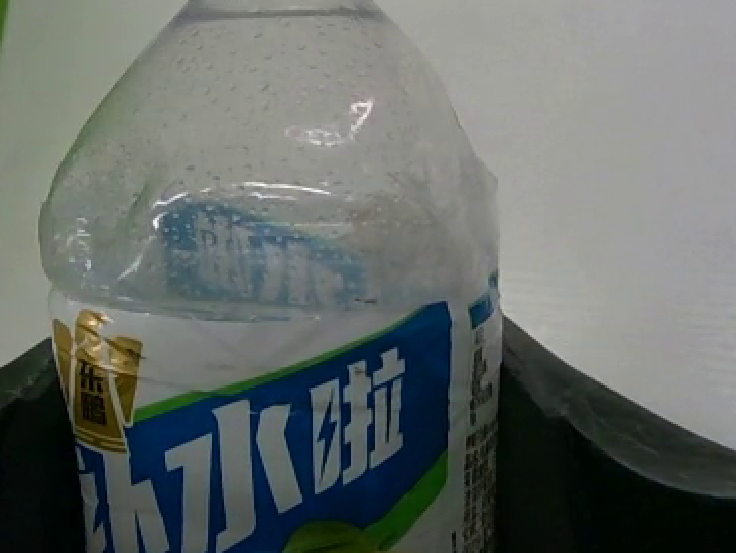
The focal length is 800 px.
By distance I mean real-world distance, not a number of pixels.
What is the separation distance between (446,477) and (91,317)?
0.047 metres

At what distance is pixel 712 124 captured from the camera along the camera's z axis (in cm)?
32.9

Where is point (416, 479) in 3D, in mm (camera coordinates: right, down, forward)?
(6, 24, 97)

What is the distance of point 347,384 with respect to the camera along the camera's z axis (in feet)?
0.300

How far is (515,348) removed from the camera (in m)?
0.115

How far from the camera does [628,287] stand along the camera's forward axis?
33.1 centimetres

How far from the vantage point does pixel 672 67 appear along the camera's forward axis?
1.107 feet

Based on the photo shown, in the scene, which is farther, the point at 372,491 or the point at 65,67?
the point at 65,67

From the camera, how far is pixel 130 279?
0.306 feet

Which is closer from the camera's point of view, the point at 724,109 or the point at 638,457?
the point at 638,457

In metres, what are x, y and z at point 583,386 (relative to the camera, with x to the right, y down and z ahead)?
(0.026, 0.013, 0.101)

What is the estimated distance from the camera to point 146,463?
0.092m

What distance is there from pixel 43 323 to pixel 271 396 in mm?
383

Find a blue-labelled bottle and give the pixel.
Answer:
[281, 166]

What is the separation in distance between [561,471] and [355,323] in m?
0.027

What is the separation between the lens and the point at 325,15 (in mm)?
107

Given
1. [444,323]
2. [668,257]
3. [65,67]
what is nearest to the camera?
[444,323]

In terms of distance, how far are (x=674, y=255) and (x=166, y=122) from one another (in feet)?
0.890
